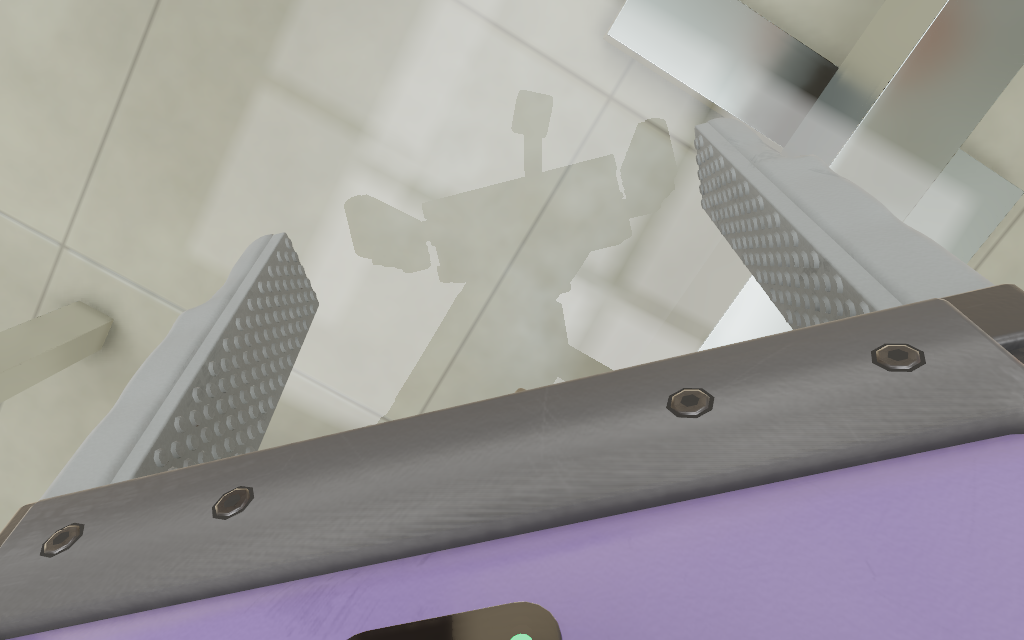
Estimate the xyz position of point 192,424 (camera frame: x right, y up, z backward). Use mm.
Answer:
(-57, -19, -121)

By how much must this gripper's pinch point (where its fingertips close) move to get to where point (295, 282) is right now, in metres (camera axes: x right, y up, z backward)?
(-0.053, -0.017, 0.004)

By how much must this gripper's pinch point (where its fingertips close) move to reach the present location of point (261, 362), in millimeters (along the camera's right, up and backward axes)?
(-52, -37, 32)

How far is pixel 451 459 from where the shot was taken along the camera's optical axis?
71mm

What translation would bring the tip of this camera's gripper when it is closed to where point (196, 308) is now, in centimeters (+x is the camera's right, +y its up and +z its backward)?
(-6.6, -2.5, 3.3)

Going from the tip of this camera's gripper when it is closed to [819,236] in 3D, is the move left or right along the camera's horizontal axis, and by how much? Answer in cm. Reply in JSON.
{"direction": "right", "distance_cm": 5.5}

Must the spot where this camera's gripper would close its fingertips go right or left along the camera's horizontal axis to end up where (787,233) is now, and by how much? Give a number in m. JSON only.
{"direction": "right", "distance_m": 0.054}

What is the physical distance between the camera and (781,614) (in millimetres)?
47

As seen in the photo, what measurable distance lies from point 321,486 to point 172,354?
78 millimetres

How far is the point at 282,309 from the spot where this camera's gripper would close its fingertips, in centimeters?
6.0

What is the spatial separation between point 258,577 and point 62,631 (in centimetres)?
1.9

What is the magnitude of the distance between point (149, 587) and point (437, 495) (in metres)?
0.030

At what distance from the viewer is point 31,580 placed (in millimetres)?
71

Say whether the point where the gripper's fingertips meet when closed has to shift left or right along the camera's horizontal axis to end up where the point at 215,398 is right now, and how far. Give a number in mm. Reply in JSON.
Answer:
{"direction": "left", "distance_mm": 53}

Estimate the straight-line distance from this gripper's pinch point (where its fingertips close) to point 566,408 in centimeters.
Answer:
11.7

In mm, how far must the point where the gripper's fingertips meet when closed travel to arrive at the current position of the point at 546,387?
112

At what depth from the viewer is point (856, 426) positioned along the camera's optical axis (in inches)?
2.39
